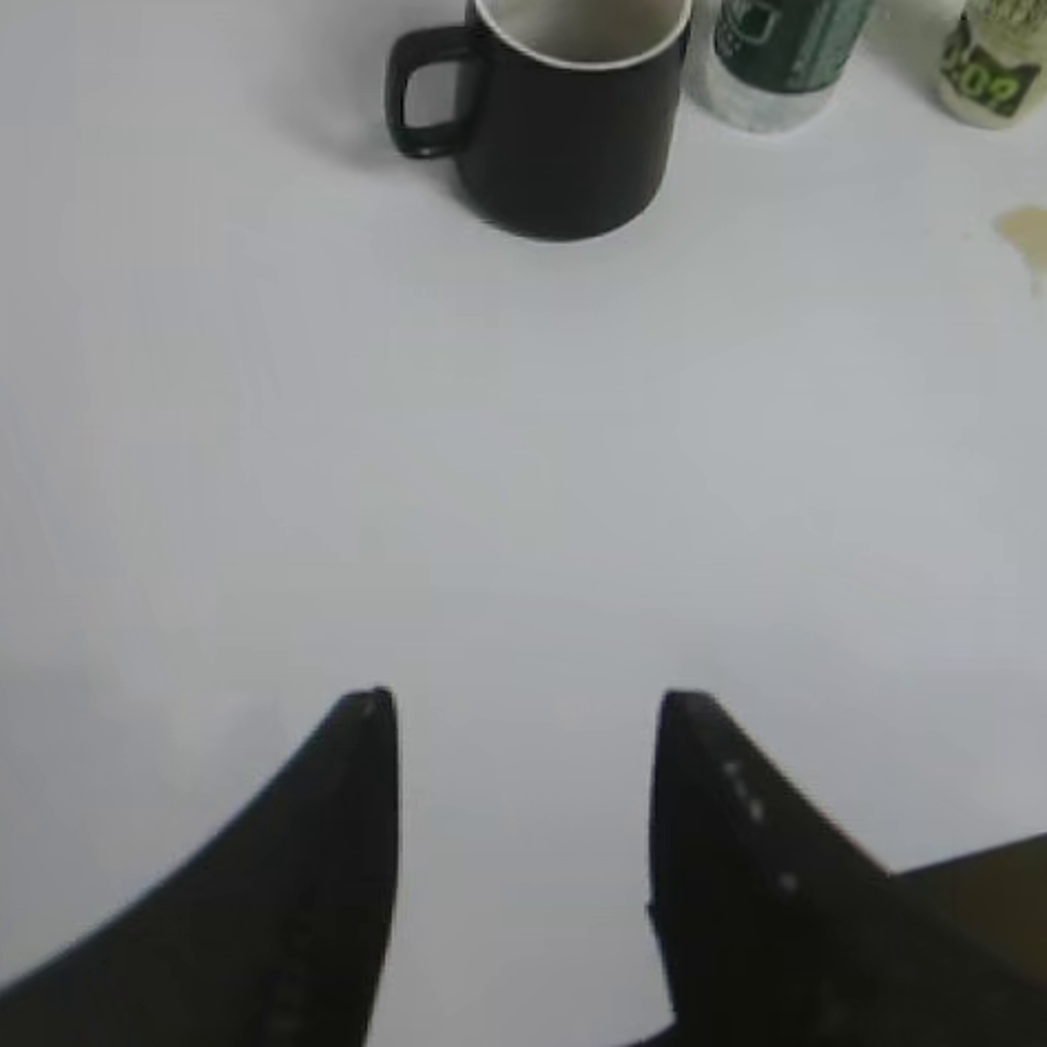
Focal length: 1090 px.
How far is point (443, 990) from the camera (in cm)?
31.0
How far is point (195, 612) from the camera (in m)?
0.358
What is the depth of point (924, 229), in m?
0.459
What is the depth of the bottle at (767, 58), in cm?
47.0
